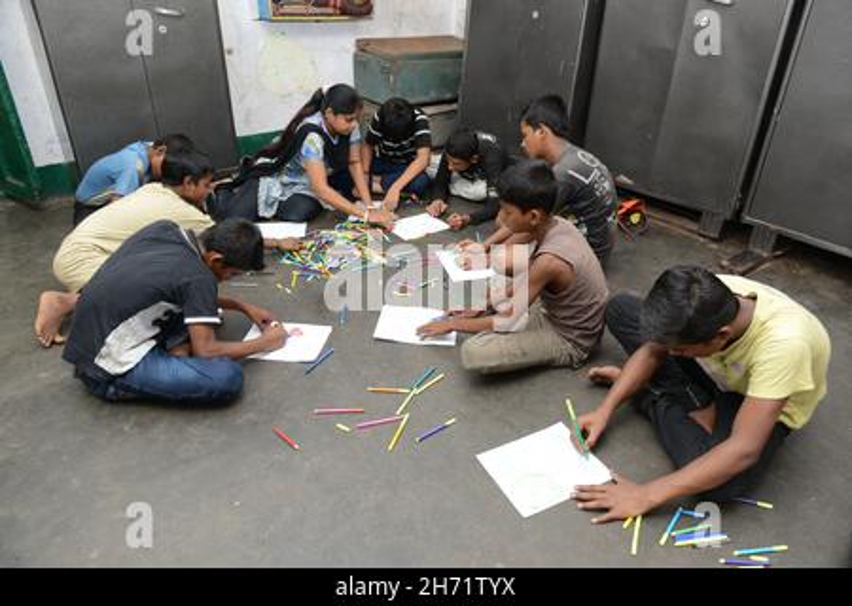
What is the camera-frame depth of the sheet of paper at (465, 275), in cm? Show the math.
Edge pixels: (436, 251), (491, 277)
True size across the line of sight ≈ 34.5 cm
Apparent size = sqrt((491 - 436)^2 + (277 - 251)^2) = 61 px
Focal length ≈ 600 px
Distance from the camera = focal length * true size / apparent size = 600 * 34.5 / 61 = 339.3 cm
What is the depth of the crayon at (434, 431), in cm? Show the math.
Edge pixels: (416, 440), (456, 419)
True size across the line of sight ≈ 17.6 cm
Apparent size = sqrt((456 - 416)^2 + (440 - 419)^2) = 45 px
Distance from the camera = focal length * true size / apparent size = 600 * 17.6 / 45 = 234.7 cm
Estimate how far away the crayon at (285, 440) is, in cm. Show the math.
Edge pixels: (273, 427), (299, 449)
True size across the line of sight ≈ 12.8 cm
Apparent size = sqrt((299 - 273)^2 + (449 - 427)^2) = 34 px
Distance from the camera = focal length * true size / apparent size = 600 * 12.8 / 34 = 225.9 cm
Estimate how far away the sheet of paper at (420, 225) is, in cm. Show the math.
Edge pixels: (393, 233), (444, 221)
True size across the line of sight ≈ 34.9 cm
Apparent size = sqrt((444 - 393)^2 + (233 - 221)^2) = 52 px
Distance from the camera = focal length * true size / apparent size = 600 * 34.9 / 52 = 402.7 cm
